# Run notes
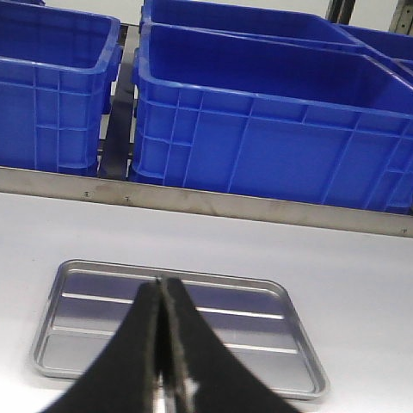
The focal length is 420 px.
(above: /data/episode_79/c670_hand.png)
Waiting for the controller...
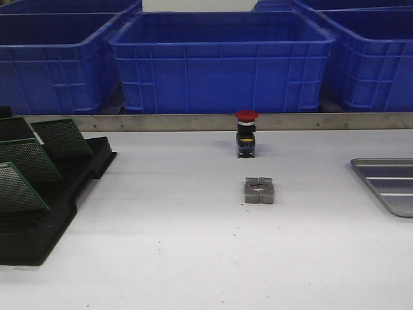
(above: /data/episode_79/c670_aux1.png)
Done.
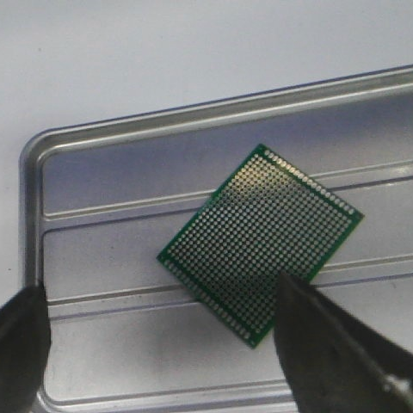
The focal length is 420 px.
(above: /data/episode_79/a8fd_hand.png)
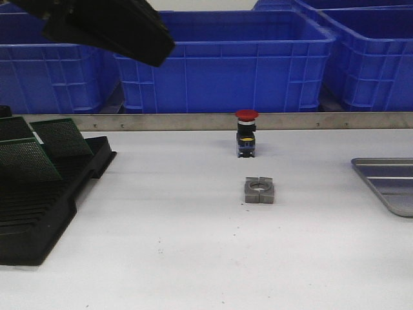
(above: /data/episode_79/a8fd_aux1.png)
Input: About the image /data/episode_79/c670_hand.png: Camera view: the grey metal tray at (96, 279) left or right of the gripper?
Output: Left.
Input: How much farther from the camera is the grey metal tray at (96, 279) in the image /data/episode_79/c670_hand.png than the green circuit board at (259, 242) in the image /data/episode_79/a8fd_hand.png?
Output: 22.7 centimeters.
